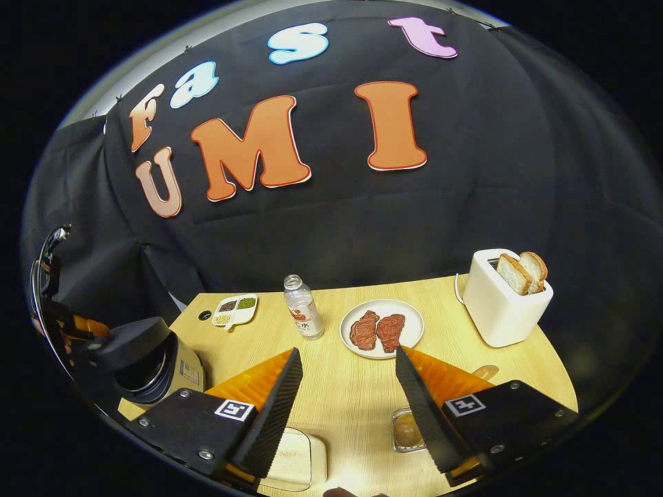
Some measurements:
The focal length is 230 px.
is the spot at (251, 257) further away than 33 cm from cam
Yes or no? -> yes
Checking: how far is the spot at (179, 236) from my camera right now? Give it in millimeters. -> 760 mm from the camera.
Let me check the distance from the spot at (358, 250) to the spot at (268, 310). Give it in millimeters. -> About 353 mm.
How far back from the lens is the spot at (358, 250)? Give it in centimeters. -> The camera is 68.5 cm from the spot at (358, 250).
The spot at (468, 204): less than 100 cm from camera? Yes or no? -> yes
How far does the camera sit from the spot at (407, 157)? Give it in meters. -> I'd say 0.525 m.
